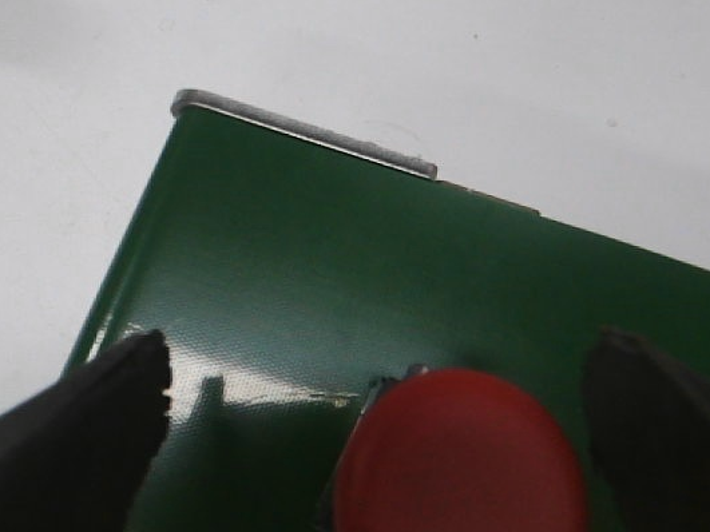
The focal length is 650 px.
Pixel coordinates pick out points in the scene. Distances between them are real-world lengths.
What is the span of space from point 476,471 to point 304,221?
0.095 metres

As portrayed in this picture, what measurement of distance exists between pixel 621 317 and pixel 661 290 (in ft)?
0.050

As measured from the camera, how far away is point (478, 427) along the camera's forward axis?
0.370ft

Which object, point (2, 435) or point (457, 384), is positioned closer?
point (2, 435)

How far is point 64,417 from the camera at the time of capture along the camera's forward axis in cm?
8.4

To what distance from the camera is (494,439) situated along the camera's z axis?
11.2 cm

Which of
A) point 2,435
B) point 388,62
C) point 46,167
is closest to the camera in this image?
point 2,435

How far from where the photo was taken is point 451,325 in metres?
0.182

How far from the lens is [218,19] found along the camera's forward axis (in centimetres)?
27.5

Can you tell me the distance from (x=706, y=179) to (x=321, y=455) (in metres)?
0.206

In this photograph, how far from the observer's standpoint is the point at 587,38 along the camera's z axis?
0.287 meters

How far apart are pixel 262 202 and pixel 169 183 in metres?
0.027

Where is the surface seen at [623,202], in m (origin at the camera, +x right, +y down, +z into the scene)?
(0.112, -0.026, 0.268)

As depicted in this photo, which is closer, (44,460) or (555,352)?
(44,460)

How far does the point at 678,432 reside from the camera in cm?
8.8

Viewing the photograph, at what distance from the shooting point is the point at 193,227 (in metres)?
0.183

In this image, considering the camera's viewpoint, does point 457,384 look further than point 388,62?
No

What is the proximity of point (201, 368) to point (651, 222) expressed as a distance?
0.629ft

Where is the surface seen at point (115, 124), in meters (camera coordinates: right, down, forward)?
(-0.094, -0.056, 0.260)

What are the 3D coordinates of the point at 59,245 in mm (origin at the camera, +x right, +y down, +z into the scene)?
(-108, -8, 247)

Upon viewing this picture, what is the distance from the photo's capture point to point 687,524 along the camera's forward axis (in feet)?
0.281

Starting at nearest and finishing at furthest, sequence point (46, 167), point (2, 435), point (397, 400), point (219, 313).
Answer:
point (2, 435), point (397, 400), point (219, 313), point (46, 167)

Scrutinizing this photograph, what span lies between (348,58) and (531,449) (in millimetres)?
205
